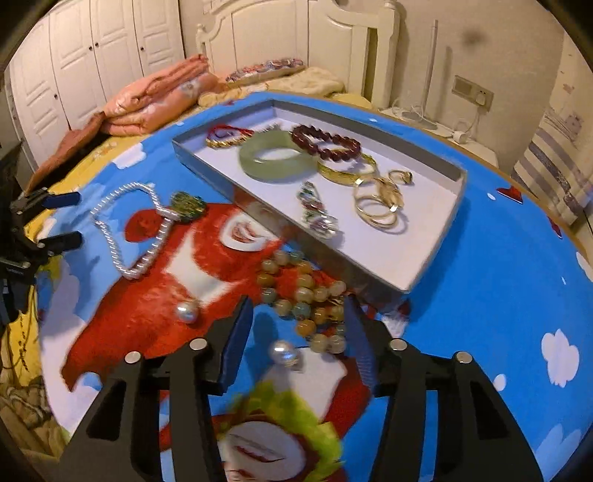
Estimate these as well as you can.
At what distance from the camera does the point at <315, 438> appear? Approximately 8.6 cm
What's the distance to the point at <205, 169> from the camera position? Approximately 19.2 cm
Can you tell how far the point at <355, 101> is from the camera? Approximately 80.2 cm
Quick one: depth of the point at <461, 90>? Approximately 57.1 cm
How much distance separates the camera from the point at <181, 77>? Approximately 79.3 cm
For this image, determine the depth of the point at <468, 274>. Approximately 14.1 cm
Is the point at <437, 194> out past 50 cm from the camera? No
